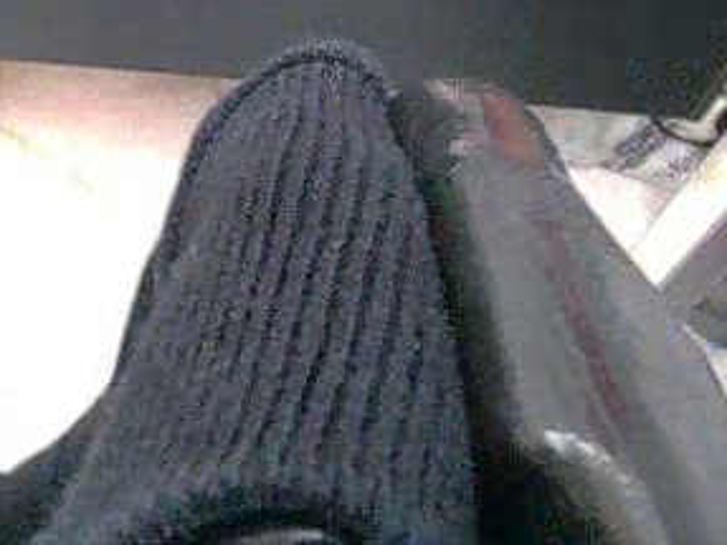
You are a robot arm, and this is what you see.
For the point at (x=353, y=74) versus the point at (x=186, y=396), closer to the camera is the point at (x=186, y=396).
The scene depth at the point at (x=421, y=257) is 66 mm.
The point at (x=302, y=110) lies at roughly 73 mm from the camera.
The camera is separated from the point at (x=378, y=409) by 58 mm.
The point at (x=160, y=335) has a depth from the camera of 62 mm.
In this image, the depth of the point at (x=97, y=234) is roughly 974 mm.
